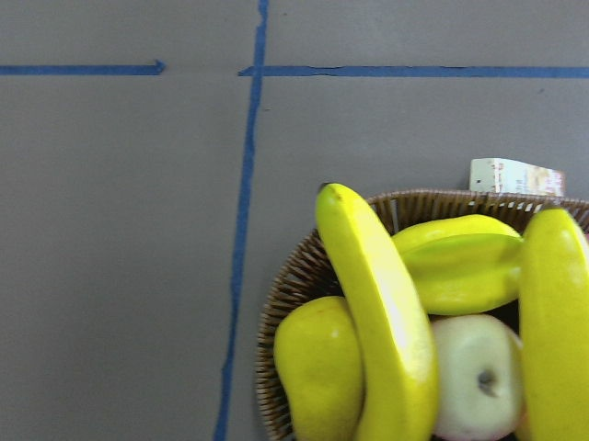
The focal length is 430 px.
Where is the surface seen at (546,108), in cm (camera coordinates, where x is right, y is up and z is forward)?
(20.9, 9.2, 35.4)

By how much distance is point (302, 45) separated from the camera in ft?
1.256

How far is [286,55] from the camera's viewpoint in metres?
0.382

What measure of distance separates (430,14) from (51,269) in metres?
0.397

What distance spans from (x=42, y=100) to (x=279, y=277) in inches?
11.18

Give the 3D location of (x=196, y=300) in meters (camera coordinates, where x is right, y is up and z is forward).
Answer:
(-0.080, -0.066, 0.345)

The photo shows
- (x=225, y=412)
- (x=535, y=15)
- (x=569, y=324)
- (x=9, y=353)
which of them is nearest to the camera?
(x=569, y=324)

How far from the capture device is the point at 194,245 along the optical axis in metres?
0.354

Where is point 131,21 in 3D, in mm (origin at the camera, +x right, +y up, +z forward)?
(-156, 187, 402)

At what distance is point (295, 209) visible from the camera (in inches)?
13.90

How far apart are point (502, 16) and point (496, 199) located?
188 mm

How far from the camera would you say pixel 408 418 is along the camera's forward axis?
22.4 centimetres

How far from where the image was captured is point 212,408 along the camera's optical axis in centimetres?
32.7

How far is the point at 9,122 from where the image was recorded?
1.281 ft

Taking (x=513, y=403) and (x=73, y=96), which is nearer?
(x=513, y=403)

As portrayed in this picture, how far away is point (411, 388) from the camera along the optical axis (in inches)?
8.84

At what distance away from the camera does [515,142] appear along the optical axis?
0.350m

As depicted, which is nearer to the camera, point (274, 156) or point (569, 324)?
point (569, 324)

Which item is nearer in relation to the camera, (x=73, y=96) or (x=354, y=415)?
(x=354, y=415)

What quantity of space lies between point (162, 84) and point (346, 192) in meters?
0.217

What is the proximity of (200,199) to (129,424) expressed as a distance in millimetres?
185

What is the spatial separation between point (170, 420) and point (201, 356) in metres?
0.052

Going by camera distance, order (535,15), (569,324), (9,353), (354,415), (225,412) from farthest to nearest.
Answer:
(535,15), (9,353), (225,412), (354,415), (569,324)
